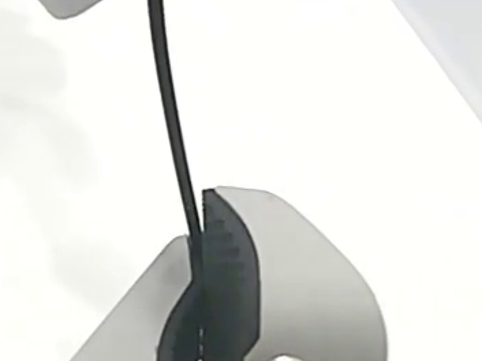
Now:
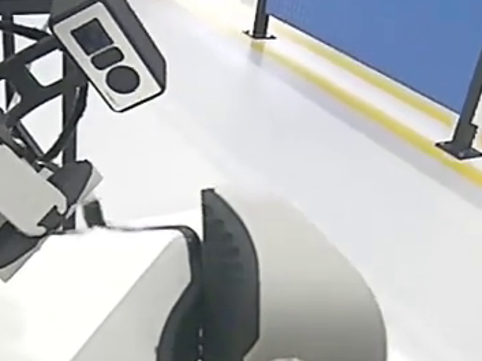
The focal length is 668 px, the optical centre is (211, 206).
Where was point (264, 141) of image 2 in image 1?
out of view
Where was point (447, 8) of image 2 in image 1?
out of view
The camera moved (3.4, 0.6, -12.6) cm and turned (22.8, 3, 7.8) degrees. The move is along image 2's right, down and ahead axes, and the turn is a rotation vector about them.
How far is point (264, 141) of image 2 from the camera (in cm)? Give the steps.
In image 1: out of view, so can't triangulate
Depth by eye ~ 226.8 cm
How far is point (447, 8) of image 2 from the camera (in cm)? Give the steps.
In image 1: out of view, so can't triangulate
Depth by eye ~ 224.8 cm
